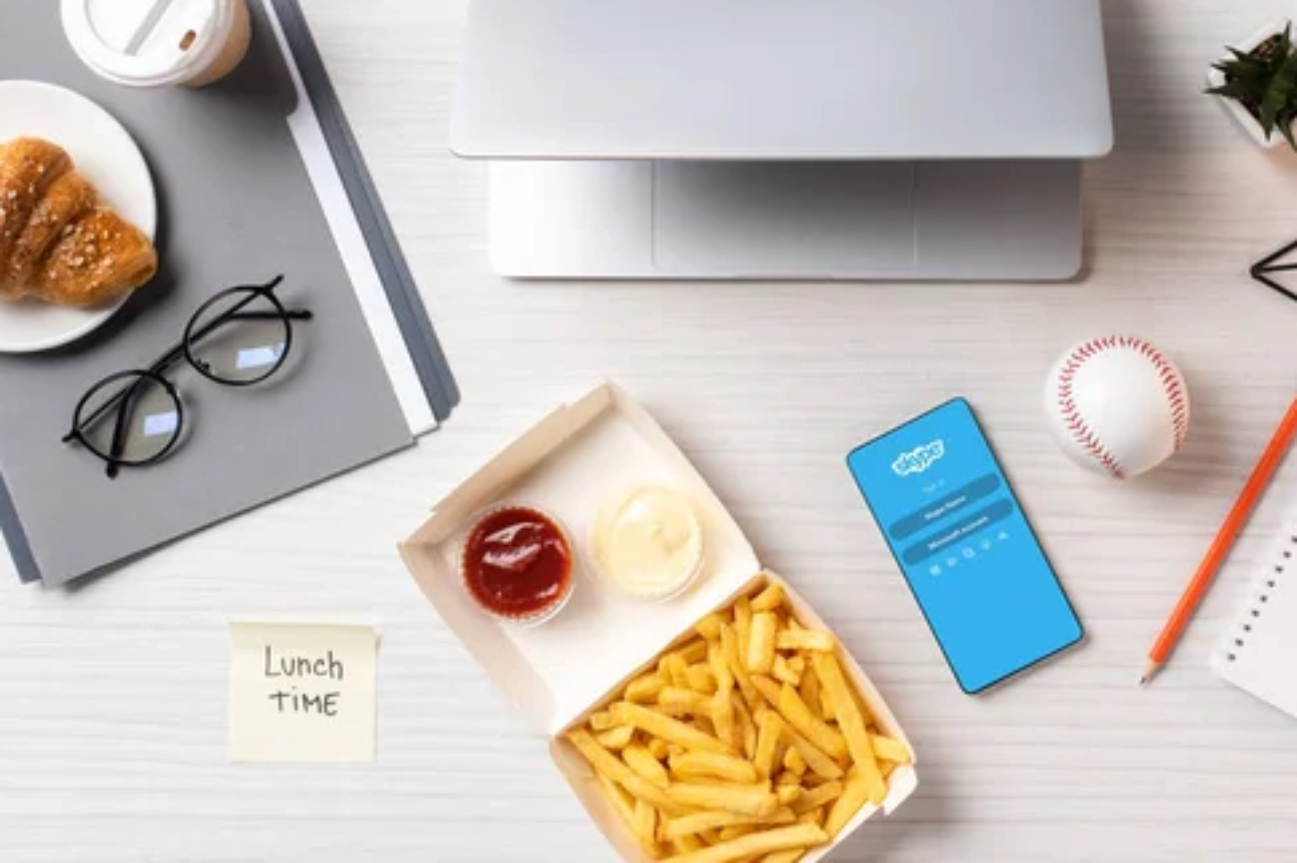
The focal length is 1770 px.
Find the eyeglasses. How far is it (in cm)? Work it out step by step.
Position in the image: (210, 349)
Endpoints: (89, 448), (304, 309)
Apparent span = sqrt((304 - 89)^2 + (448 - 309)^2) = 256 px
Physical span: about 13.4 cm
Distance = focal length * physical span / apparent span = 1770 * 13.4 / 256 = 92.6 cm
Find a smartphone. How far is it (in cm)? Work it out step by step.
Position in the image: (966, 548)
Endpoints: (904, 424), (1027, 668)
Apparent span = sqrt((1027 - 904)^2 + (668 - 424)^2) = 273 px
Physical span: about 14.2 cm
Distance = focal length * physical span / apparent span = 1770 * 14.2 / 273 = 92.1 cm
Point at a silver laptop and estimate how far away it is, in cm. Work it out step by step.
Position in the image: (789, 68)
Endpoints: (462, 68), (1105, 68)
Apparent span = 1105 - 462 = 643 px
Physical span: about 30.2 cm
Distance = focal length * physical span / apparent span = 1770 * 30.2 / 643 = 83.1 cm
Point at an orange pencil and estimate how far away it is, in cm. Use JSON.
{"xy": [1234, 521], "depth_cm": 91.3}
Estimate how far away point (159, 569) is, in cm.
92.7
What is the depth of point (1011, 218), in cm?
92.1
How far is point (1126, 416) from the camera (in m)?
0.86
